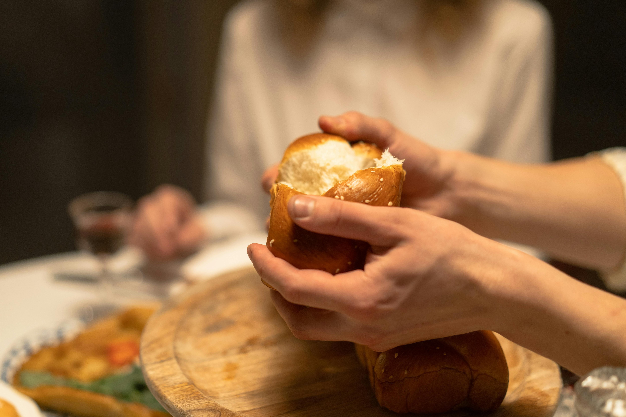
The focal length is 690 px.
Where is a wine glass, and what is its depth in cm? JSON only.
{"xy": [101, 232], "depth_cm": 71.5}
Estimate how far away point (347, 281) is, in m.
0.401
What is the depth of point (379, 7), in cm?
94.6
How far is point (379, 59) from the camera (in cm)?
98.0
